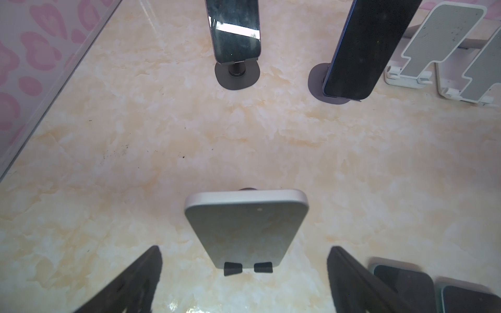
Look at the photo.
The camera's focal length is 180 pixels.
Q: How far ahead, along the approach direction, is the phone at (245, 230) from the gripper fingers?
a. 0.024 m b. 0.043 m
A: a.
